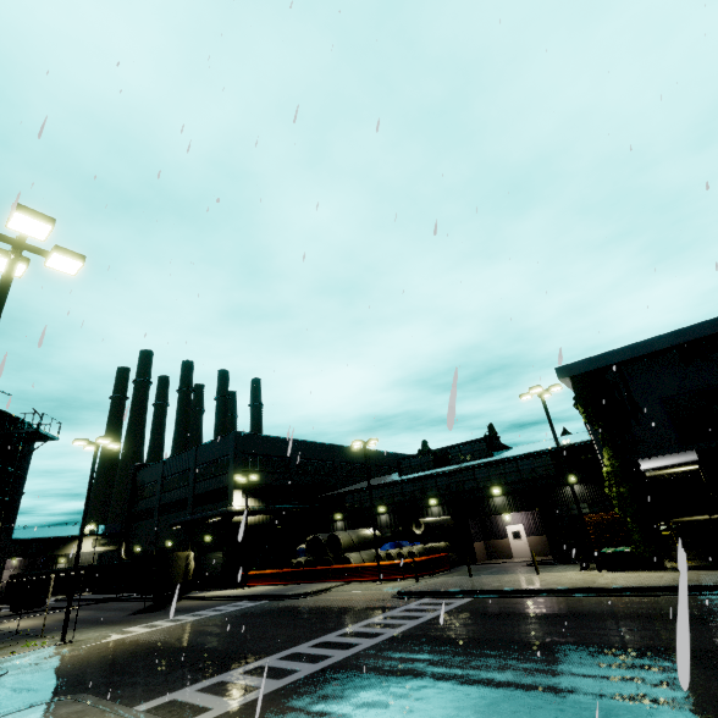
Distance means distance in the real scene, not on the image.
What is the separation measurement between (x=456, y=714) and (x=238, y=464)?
124ft

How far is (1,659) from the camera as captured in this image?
57.6 feet

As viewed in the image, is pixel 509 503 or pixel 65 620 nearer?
pixel 65 620

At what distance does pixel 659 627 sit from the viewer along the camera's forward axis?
11.5 metres

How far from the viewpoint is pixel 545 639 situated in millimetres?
11614

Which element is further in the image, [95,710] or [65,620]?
[65,620]

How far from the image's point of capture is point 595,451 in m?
29.7

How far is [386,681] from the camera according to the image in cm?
980

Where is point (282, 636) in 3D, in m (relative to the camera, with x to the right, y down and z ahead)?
(-3.08, 11.22, 15.98)

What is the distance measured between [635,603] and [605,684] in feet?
26.8

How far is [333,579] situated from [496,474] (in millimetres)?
15862

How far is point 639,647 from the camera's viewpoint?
10.0 m

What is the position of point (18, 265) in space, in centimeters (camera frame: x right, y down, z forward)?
(-812, -220, 921)

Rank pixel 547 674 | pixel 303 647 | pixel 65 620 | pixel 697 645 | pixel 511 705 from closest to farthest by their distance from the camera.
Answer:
pixel 511 705 → pixel 547 674 → pixel 697 645 → pixel 303 647 → pixel 65 620

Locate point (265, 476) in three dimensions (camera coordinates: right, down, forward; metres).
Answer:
(-10.62, 13.48, 44.56)

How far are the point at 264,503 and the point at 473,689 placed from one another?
37859mm

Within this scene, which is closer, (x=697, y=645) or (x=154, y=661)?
(x=697, y=645)

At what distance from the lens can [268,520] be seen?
42891 millimetres

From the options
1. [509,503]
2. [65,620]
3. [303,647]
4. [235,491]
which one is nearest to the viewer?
[303,647]

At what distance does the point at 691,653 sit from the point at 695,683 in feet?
6.28

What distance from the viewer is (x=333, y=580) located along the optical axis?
30917 mm

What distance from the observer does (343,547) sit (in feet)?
109

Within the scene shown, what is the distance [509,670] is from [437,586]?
1383cm
